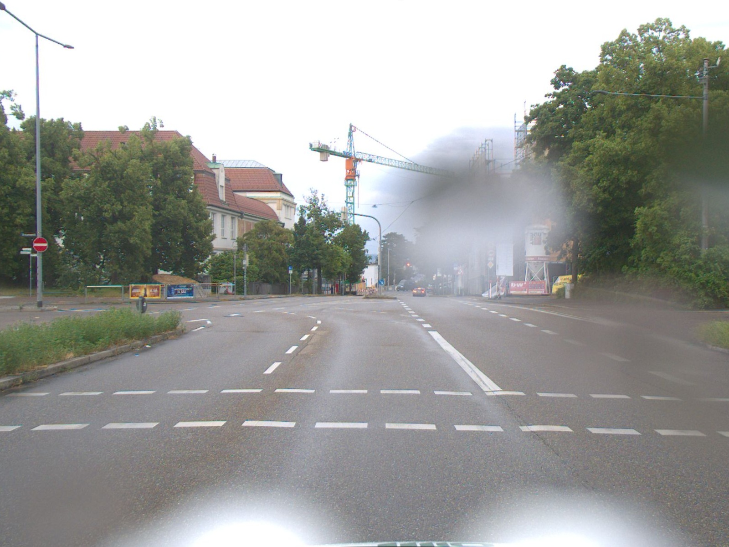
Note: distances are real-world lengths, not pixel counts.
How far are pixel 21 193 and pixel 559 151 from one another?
35986mm

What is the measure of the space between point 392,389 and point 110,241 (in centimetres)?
4881

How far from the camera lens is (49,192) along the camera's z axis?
56.7m

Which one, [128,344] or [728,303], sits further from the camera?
[728,303]

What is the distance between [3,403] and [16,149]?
46.8 metres

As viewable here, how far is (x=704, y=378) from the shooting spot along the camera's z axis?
38.2 ft

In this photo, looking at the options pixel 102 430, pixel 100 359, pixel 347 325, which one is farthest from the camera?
pixel 347 325

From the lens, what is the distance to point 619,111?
42482mm

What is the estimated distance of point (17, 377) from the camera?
35.0 ft

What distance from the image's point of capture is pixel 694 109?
37.9 meters

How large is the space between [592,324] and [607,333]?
12.4 ft

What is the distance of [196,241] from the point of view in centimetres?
5984

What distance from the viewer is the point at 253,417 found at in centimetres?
777

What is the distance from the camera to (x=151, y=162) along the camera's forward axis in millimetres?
59228

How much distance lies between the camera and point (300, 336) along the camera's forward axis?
60.7 ft

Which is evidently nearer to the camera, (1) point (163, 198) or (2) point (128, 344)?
(2) point (128, 344)

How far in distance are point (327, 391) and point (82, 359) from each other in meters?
5.44

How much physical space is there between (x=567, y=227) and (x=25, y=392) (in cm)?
3831

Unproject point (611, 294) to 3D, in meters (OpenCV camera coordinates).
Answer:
(13.96, 1.15, 41.07)

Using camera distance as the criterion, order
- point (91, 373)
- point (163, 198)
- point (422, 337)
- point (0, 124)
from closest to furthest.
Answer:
1. point (91, 373)
2. point (422, 337)
3. point (0, 124)
4. point (163, 198)

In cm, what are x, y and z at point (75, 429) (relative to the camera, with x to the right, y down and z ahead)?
(-286, 147, 745)

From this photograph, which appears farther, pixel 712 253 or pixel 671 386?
pixel 712 253

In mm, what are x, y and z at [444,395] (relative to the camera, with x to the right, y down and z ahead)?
(1020, 1477, 9302)
